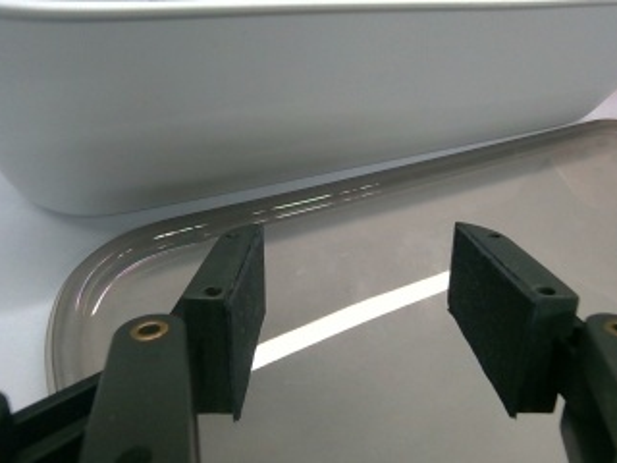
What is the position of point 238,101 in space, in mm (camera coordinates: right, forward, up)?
(-20, 119, 37)

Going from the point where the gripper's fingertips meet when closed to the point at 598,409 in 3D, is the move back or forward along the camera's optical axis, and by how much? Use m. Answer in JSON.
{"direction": "back", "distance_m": 0.057}

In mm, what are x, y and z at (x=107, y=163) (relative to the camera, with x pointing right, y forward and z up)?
(-58, 121, 20)

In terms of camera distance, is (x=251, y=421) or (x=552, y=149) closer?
(x=251, y=421)

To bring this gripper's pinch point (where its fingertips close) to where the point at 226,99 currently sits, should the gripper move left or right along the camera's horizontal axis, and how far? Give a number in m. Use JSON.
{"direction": "left", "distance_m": 0.034}

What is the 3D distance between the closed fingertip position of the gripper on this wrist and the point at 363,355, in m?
0.040

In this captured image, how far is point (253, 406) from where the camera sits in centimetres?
12.0

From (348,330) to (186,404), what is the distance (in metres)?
0.092

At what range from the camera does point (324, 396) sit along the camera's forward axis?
12.5cm

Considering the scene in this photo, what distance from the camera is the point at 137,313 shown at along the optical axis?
0.421 ft

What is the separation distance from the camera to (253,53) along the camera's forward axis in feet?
0.349

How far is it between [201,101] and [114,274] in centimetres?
6.2

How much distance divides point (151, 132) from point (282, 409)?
8.7 cm

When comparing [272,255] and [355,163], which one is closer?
[272,255]

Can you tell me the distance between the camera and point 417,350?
0.140m

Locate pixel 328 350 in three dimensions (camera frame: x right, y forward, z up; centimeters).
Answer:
(0.7, 13.4, -3.8)

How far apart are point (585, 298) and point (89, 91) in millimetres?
187

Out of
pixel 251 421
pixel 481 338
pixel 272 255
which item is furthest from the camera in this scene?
pixel 272 255

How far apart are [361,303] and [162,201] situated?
7.8 centimetres

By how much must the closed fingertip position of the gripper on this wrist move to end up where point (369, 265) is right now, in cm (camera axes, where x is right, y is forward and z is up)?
(1.1, 4.2, -0.5)

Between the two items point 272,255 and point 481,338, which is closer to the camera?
point 481,338

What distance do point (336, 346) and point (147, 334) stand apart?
8.0 cm

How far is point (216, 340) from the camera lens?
0.236 ft

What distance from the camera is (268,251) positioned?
0.150 meters

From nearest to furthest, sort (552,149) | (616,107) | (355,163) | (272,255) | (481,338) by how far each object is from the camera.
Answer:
1. (481,338)
2. (272,255)
3. (355,163)
4. (552,149)
5. (616,107)

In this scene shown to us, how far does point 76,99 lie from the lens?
10.0 centimetres

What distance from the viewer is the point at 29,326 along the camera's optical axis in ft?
0.395
